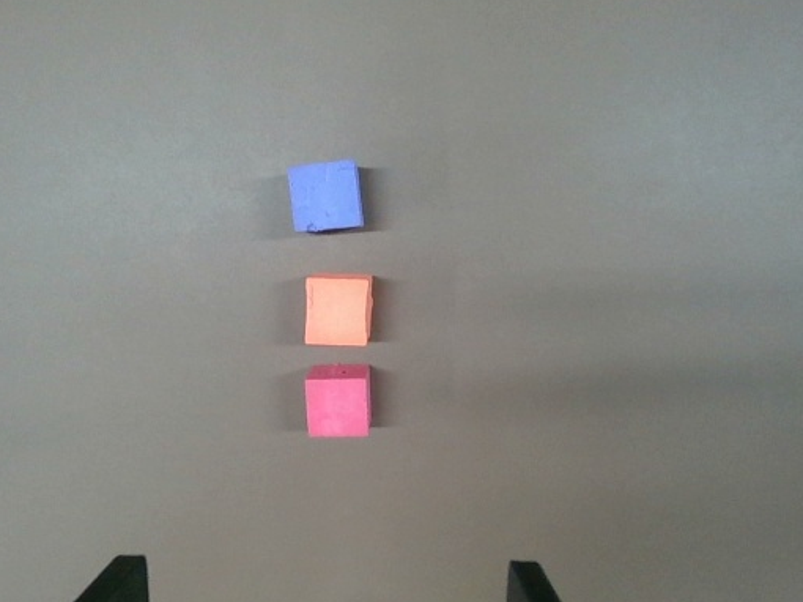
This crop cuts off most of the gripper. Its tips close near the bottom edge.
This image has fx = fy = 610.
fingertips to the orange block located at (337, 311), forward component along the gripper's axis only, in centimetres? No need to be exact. Roughly 42 centimetres ahead of the tips.
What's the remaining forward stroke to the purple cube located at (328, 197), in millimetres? Roughly 409 millimetres.
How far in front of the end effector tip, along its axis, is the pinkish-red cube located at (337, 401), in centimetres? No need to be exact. Estimated 43 centimetres.
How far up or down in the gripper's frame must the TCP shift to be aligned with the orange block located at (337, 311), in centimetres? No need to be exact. You'd move 8 centimetres up.
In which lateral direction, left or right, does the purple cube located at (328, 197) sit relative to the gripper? Left, judging by the image.
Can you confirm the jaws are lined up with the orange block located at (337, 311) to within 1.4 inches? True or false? false
